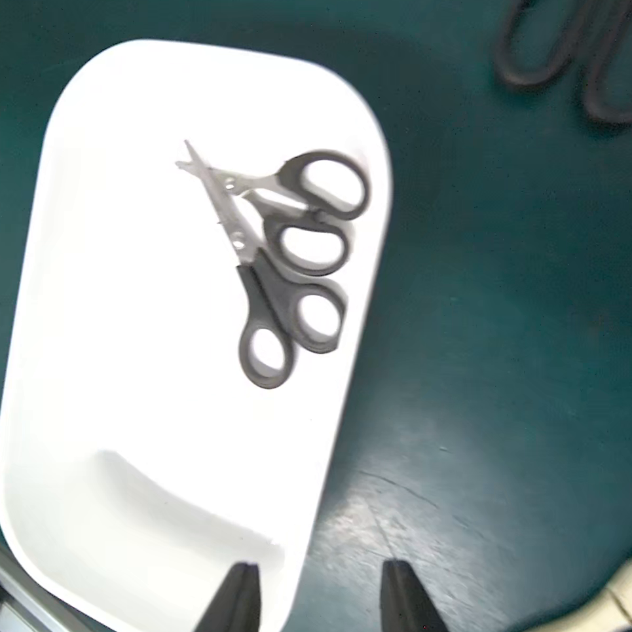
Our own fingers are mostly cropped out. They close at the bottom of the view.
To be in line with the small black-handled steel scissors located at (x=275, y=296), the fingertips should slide 1.7 cm to the left.
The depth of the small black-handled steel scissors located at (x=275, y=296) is 23.8 cm.
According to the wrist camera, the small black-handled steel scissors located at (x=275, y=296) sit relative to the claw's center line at 0.5 cm up.
